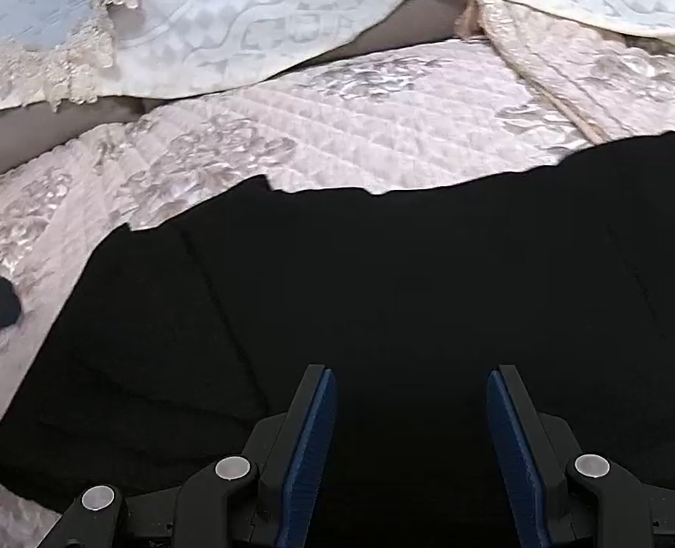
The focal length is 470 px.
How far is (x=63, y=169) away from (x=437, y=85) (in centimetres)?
53.9

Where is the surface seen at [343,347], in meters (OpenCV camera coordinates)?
(0.002, 0.030, 0.190)

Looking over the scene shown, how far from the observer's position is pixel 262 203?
285mm

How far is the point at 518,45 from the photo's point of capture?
421mm

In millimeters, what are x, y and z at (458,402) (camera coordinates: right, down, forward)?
(42, 46, 156)

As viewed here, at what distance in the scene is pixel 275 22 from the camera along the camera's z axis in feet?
1.726

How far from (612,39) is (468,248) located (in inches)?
16.16

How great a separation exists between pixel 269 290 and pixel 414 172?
133 mm

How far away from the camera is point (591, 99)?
1.017ft

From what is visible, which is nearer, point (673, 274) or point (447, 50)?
point (673, 274)

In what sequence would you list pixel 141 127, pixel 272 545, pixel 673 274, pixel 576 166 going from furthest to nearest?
pixel 141 127 → pixel 576 166 → pixel 673 274 → pixel 272 545

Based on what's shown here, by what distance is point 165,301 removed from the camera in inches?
9.84

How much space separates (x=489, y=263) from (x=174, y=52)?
57.3 cm

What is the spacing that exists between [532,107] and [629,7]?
0.975ft

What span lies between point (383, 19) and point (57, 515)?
0.572 meters

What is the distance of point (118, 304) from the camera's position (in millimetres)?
265

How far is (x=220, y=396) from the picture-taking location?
19.2 cm

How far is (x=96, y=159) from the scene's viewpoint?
57.5cm

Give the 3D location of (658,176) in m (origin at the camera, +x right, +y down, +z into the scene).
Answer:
(0.154, -0.048, 0.182)

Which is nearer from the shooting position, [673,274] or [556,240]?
[673,274]

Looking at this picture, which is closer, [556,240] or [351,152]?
[556,240]

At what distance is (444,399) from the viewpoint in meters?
0.158

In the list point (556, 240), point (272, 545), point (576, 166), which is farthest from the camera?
point (576, 166)
